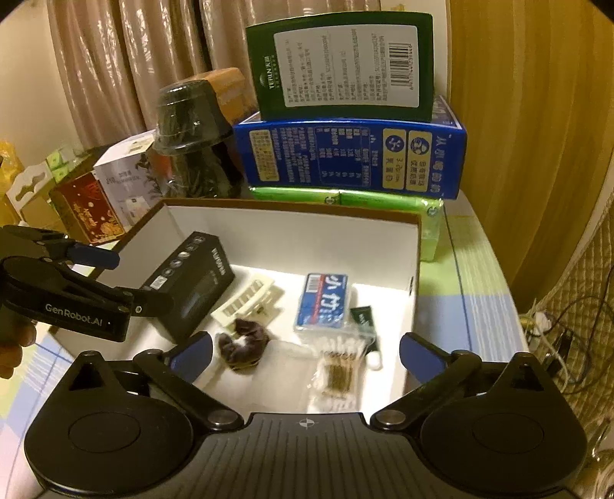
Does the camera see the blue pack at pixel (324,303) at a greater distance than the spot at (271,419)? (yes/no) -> yes
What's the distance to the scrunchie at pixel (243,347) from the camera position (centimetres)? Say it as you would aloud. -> twenty-eight centimetres
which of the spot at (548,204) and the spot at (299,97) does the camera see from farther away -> the spot at (548,204)
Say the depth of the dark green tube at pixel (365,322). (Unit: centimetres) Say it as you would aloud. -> thirty-one centimetres
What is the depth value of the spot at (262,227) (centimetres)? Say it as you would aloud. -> thirty-four centimetres
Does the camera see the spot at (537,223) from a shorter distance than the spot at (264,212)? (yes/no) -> no
